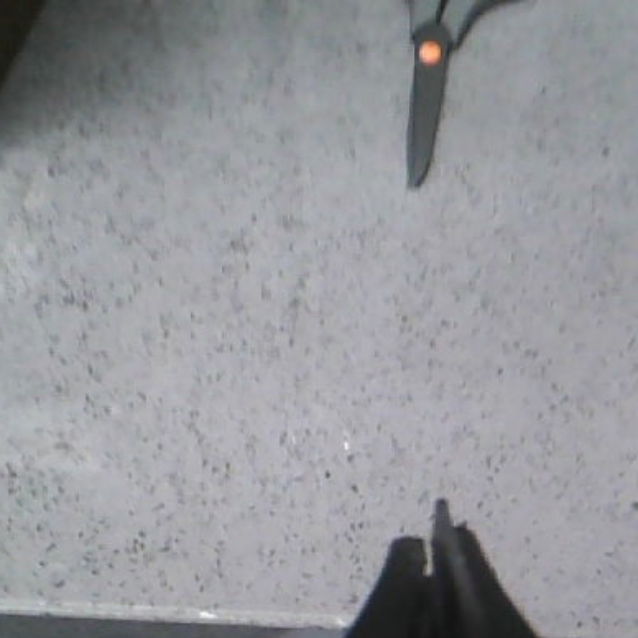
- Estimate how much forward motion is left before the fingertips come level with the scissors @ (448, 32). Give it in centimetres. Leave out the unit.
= 32.4
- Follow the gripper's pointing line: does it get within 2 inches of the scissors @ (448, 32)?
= no
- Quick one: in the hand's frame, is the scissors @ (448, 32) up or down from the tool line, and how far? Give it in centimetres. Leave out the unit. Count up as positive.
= 8.8
